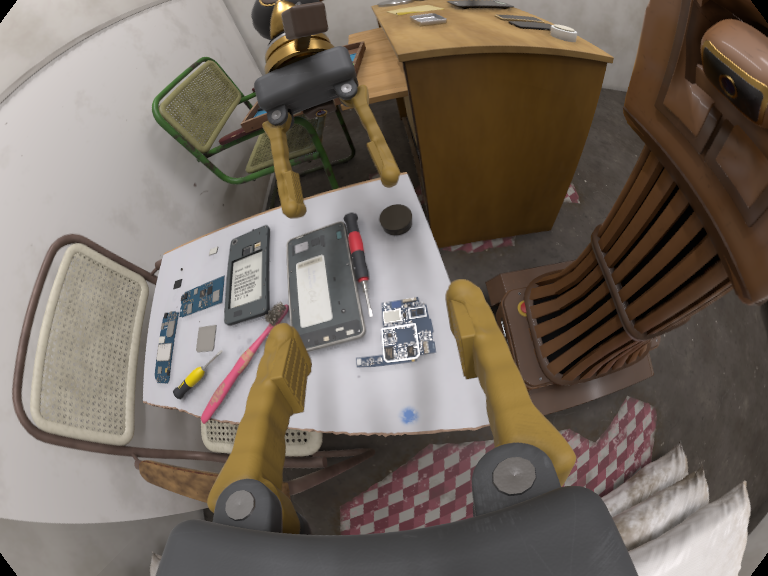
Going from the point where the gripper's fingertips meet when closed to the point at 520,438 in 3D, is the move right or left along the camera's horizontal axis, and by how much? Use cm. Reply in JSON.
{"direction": "right", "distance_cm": 3.7}

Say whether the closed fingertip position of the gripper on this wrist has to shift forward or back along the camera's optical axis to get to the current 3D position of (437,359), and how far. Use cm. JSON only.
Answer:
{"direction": "forward", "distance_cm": 11.0}

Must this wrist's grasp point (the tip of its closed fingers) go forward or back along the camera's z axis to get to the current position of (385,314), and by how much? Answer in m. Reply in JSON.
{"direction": "forward", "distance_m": 0.135}

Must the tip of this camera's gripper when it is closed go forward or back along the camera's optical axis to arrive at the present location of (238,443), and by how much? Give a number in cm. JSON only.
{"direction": "back", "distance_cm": 6.3}

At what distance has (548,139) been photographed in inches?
24.32

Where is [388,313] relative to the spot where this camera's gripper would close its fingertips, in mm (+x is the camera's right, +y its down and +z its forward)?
(9, 4, 135)

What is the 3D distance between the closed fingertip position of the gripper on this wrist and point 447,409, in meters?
0.137

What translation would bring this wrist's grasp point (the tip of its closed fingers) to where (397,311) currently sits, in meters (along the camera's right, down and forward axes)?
(0.018, 0.002, 0.134)

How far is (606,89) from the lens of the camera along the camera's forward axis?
1.433 m

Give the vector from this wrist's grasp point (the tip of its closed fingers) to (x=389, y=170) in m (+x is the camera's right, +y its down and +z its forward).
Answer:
(0.009, -0.113, 0.075)

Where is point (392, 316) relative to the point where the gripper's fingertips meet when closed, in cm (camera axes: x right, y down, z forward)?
(1.3, 0.7, 13.3)

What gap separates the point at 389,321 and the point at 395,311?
11mm

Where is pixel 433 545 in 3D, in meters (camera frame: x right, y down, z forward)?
(0.007, 0.038, 0.028)

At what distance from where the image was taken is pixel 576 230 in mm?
992

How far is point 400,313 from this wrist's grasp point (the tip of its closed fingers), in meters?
0.134

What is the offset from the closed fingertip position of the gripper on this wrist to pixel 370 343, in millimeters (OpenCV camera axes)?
(-8, 33, 130)

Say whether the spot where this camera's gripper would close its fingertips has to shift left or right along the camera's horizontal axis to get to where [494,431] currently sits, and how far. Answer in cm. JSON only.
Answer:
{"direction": "right", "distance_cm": 3.5}

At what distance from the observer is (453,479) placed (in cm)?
72.7

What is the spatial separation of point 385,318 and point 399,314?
0.014 m
